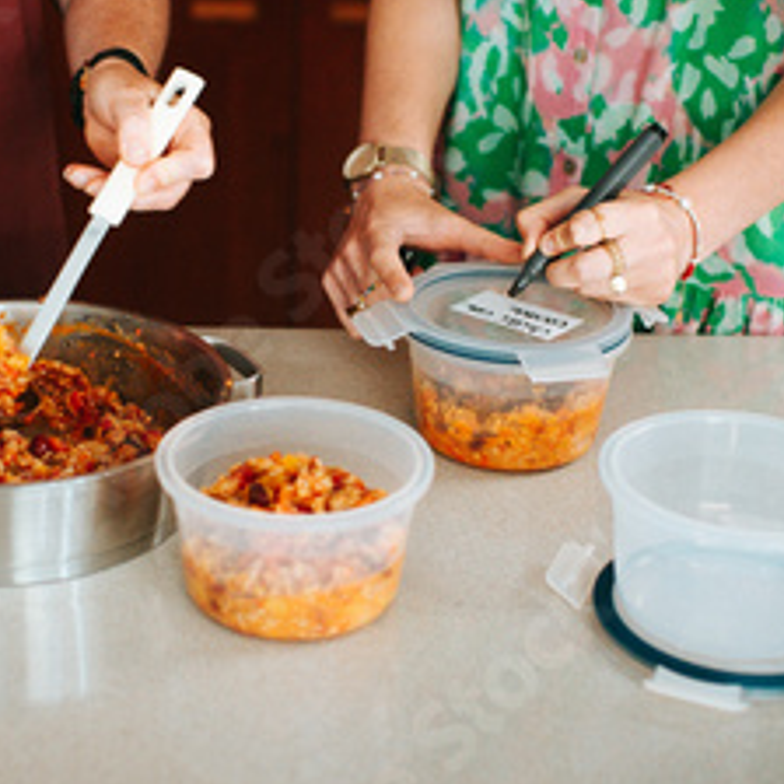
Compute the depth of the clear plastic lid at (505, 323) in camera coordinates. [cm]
122.4 cm.
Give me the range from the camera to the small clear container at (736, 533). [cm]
100.6 cm.
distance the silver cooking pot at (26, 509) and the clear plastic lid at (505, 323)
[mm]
338 mm.
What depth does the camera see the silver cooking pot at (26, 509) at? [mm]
1077 mm.
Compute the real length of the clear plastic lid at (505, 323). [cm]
17.2 cm.
